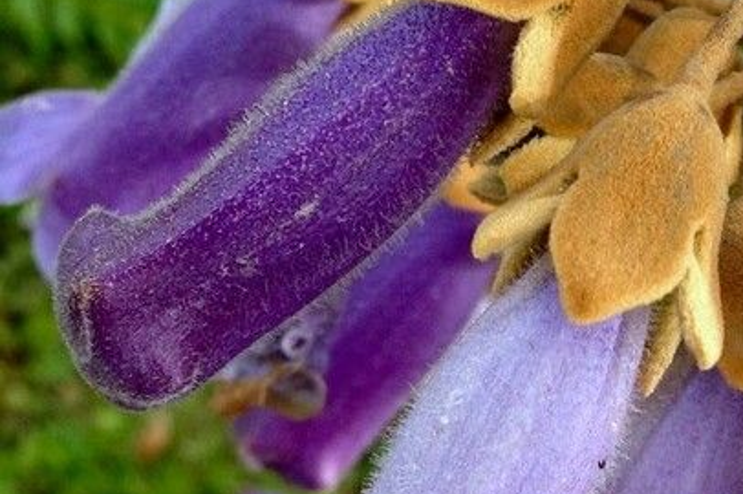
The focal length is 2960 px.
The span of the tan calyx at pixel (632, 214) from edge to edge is 14 mm.
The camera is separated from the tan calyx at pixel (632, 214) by 228 mm.
